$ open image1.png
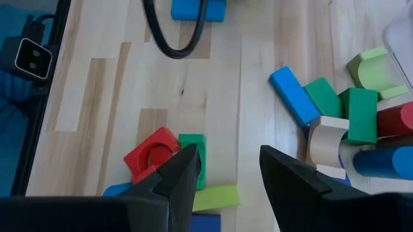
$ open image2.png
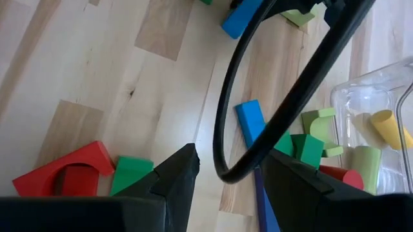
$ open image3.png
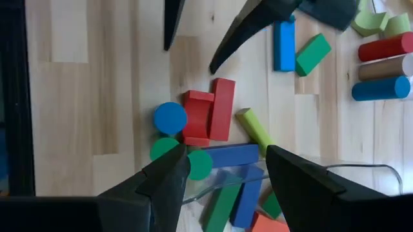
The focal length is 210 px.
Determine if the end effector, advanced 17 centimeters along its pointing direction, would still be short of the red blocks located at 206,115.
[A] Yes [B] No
[B]
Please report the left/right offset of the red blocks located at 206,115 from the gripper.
Left: 1.4 centimeters.
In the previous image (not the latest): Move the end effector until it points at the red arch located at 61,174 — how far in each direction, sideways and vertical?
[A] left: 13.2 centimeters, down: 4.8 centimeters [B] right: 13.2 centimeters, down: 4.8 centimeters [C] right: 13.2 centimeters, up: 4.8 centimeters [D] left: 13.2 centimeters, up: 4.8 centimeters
[A]
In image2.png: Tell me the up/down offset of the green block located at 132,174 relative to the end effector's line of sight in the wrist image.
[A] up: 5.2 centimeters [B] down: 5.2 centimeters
[B]
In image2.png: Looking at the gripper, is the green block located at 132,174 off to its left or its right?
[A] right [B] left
[B]
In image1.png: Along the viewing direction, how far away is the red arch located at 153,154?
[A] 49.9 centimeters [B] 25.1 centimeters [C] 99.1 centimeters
[B]
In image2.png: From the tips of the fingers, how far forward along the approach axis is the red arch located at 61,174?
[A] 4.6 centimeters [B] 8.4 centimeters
[A]
